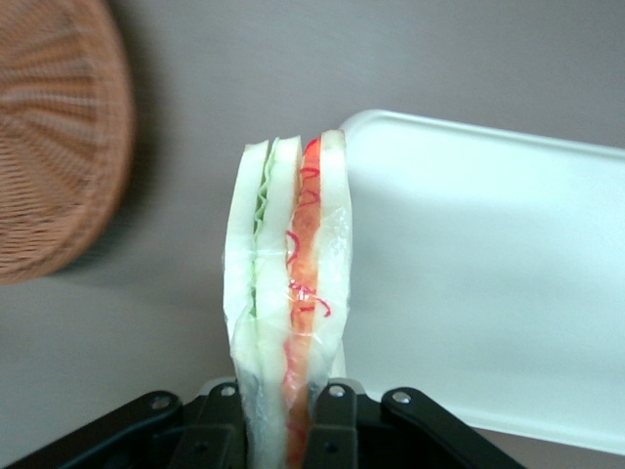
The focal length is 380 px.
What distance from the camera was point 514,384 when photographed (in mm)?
349

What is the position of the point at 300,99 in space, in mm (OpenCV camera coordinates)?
(-12, -109, 292)

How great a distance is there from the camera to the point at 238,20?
0.28 meters

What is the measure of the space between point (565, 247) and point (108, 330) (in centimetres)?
42.3

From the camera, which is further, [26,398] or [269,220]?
[26,398]

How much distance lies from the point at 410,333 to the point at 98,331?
0.998ft

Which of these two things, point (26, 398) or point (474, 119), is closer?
point (474, 119)

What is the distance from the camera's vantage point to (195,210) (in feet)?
1.07

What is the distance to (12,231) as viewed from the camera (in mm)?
324

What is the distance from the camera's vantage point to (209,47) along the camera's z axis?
0.28 metres

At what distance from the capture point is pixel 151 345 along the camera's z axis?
37.4 cm

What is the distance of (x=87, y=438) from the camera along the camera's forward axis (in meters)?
0.10

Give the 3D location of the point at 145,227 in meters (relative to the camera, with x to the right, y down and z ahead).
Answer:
(-0.150, -0.011, 0.334)

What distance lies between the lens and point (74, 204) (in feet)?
1.02

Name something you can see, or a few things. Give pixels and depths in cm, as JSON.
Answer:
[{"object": "basket", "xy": [54, 136], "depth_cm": 30.0}]

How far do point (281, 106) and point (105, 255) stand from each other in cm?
21.1

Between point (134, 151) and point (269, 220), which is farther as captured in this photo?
point (134, 151)

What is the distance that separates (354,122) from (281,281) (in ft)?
0.64
